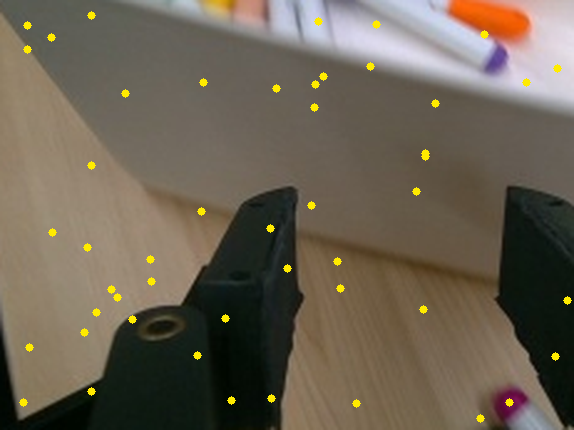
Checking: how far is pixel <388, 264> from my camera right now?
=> Approximately 25.0cm.
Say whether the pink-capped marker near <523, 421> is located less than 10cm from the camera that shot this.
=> No
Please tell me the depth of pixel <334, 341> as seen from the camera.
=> Maybe 23.8cm.
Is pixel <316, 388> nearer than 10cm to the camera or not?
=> No
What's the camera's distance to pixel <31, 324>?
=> 24.6cm, roughly.
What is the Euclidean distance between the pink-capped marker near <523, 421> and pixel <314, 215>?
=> It comes to 11.9cm.
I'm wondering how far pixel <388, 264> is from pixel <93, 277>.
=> Around 13.3cm, point to point.
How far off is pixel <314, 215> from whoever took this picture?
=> I'd say 22.2cm.
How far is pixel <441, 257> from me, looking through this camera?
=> About 22.8cm from the camera.
